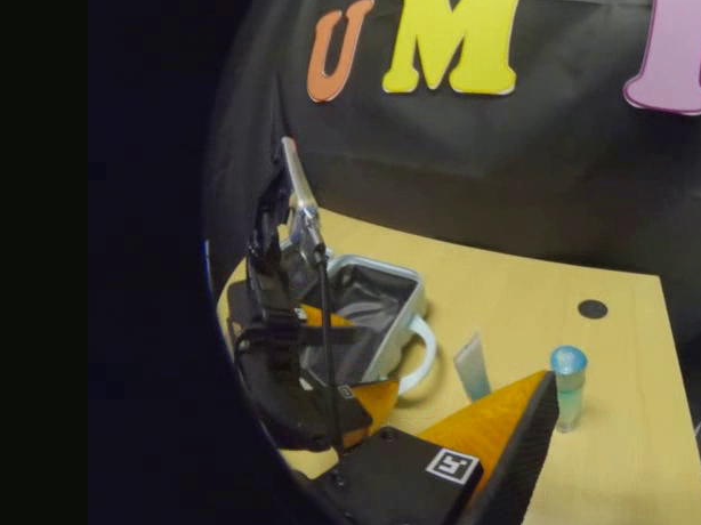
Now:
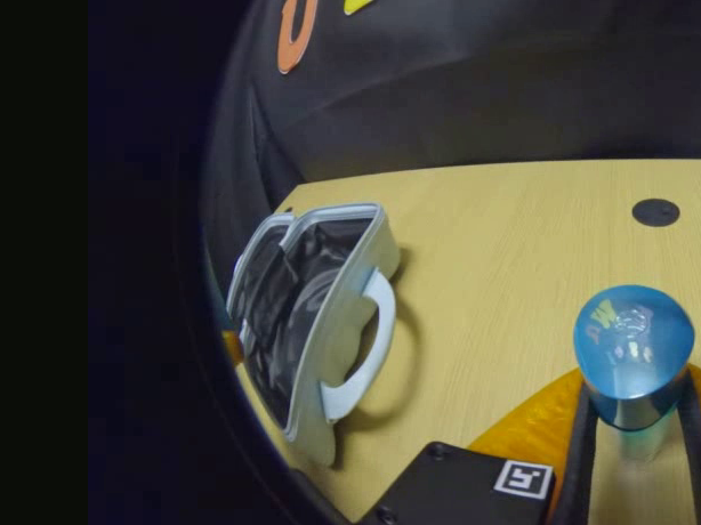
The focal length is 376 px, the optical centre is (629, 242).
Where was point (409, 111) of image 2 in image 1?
[427, 198]
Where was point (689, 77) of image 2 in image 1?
[635, 213]
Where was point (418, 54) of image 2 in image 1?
[442, 157]
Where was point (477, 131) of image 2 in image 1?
[477, 226]
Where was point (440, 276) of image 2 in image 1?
[453, 327]
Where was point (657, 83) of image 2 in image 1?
[612, 215]
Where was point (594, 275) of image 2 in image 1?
[543, 349]
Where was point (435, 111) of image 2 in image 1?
[448, 203]
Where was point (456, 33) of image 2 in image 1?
[474, 150]
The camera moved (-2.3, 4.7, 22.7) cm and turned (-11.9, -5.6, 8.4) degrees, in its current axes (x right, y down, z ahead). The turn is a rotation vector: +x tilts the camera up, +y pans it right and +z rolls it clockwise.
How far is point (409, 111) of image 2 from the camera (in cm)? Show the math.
In image 1: (427, 198)
Lens distortion: too large to triangulate
Estimated depth ≈ 52.1 cm
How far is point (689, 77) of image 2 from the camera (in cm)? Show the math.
In image 1: (635, 213)
Lens distortion: too large to triangulate
Estimated depth ≈ 49.9 cm
